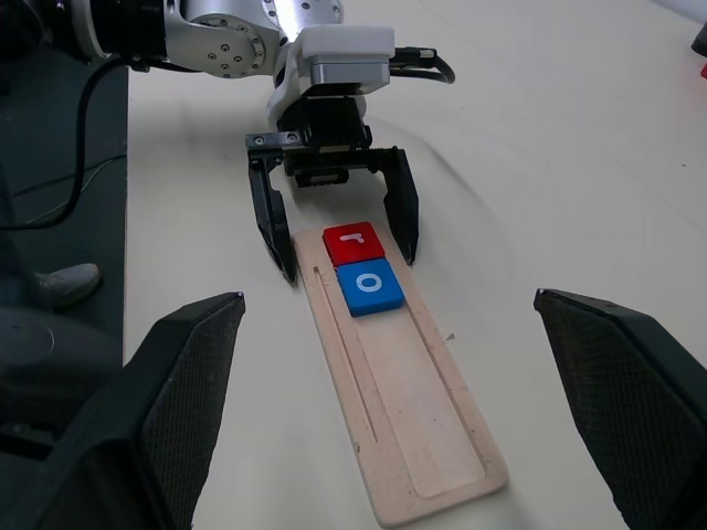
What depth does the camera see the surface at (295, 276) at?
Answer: 0.252 m
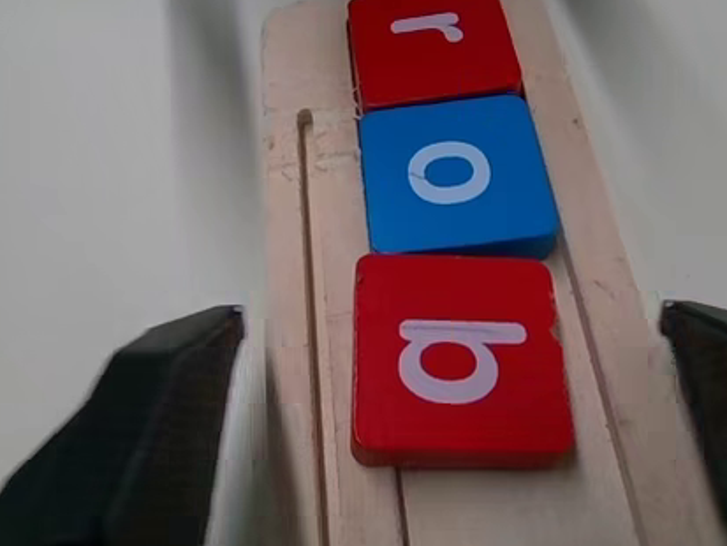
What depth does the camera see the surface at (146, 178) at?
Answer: 0.139 m
